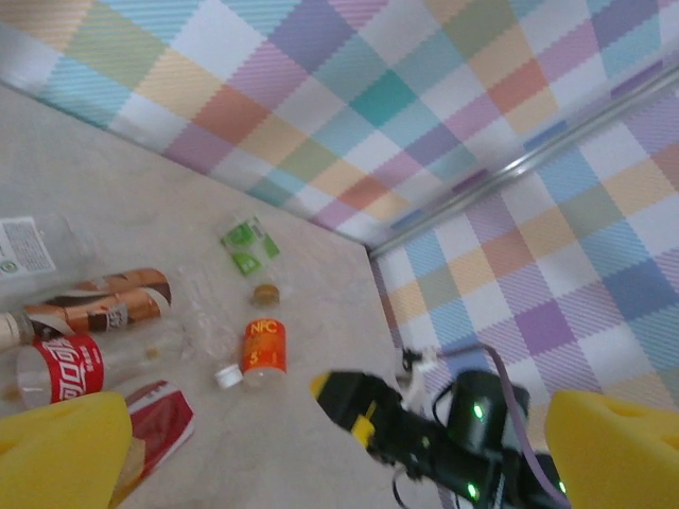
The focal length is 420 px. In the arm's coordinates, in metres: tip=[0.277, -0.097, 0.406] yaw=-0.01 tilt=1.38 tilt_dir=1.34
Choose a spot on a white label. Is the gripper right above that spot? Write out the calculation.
White label: at (24, 255)
Where the gripper would land: below the image
Gap right in the image ≈ -0.066 m
Gap up in the image ≈ 0.239 m
Image right, in the arm's axes = (cos(yaw), sin(yaw)) = (cos(-0.01), sin(-0.01)) = (1.000, -0.010)
Image up, in the arm's axes = (-sin(yaw), cos(yaw)) = (0.010, 1.000)
Move = gap right × image right + gap up × image up = -0.066 × (1.000, -0.010) + 0.239 × (0.010, 1.000) = (-0.064, 0.240) m
New position = tip + move = (0.277, -0.097) + (-0.064, 0.240) = (0.213, 0.143) m
Length of the move = √((-0.064)² + 0.240²) = 0.248 m
Lined up (within 0.02 m)? 0.248 ≥ 0.02, so no
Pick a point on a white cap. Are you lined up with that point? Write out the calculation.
White cap: at (227, 376)
Where the gripper would land: below the image
Gap right in the image ≈ 0.181 m
Gap up in the image ≈ 0.226 m
Image right, in the arm's axes = (cos(yaw), sin(yaw)) = (cos(-0.01), sin(-0.01)) = (1.000, -0.010)
Image up, in the arm's axes = (-sin(yaw), cos(yaw)) = (0.010, 1.000)
Move = gap right × image right + gap up × image up = 0.181 × (1.000, -0.010) + 0.226 × (0.010, 1.000) = (0.183, 0.224) m
New position = tip + move = (0.277, -0.097) + (0.183, 0.224) = (0.460, 0.127) m
Length of the move = √(0.183² + 0.224²) = 0.289 m
Lined up (within 0.02 m)? 0.289 ≥ 0.02, so no
